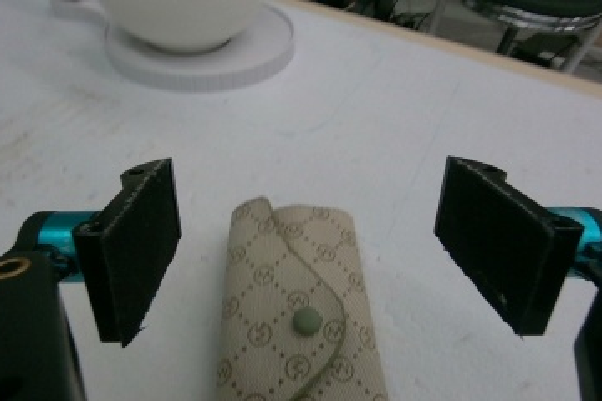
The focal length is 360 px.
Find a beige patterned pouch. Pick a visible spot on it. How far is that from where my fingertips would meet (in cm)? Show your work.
Where the fingertips would meet: at (307, 221), depth ≈ 11.2 cm
Beige patterned pouch: at (298, 353), depth ≈ 12.2 cm
Forward = object depth - fingertip depth = 12.2 - 11.2 = 1.0 cm
Right of the fingertips ≈ -0.2 cm
Down from the fingertips ≈ 4.5 cm
Distance = sqrt(forward^2 + right^2 + down^2) = sqrt(1.0^2 + (-0.2)^2 + 4.5^2) = 4.6 cm
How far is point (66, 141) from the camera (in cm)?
23.3
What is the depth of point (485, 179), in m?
0.092
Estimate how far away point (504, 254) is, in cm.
8.4
